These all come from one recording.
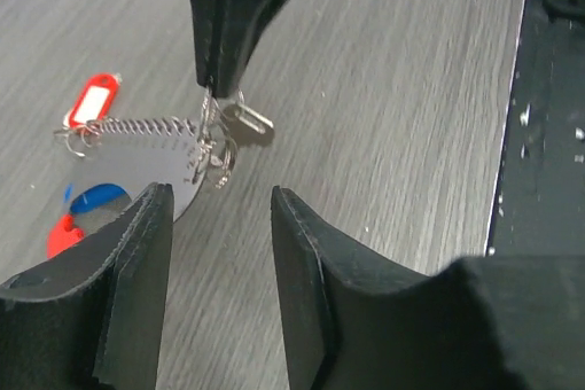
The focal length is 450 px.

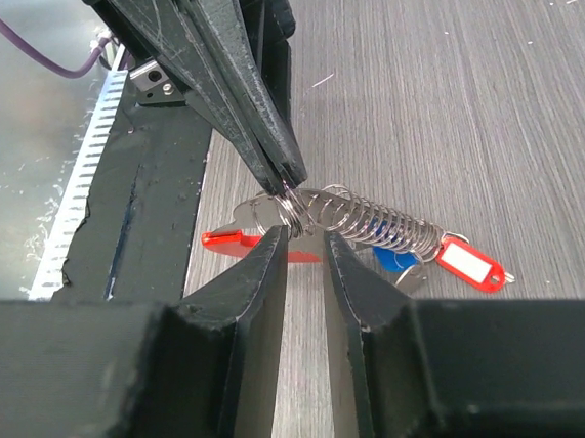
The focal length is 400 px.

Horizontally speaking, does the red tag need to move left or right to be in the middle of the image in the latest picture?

Left.

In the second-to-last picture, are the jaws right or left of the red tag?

Right.

